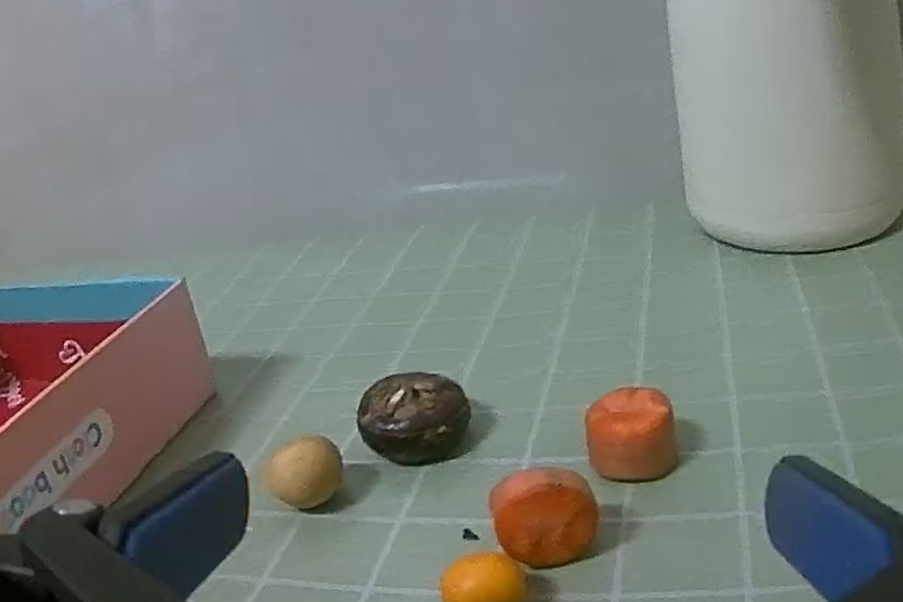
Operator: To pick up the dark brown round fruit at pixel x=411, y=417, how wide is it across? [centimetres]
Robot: That'd be about 4.1 centimetres.
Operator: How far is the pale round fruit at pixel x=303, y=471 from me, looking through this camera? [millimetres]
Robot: 262 millimetres or so.
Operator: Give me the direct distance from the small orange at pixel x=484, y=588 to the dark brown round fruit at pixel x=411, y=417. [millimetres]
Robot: Approximately 92 millimetres.
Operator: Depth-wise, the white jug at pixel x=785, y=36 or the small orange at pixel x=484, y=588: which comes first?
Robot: It's the small orange.
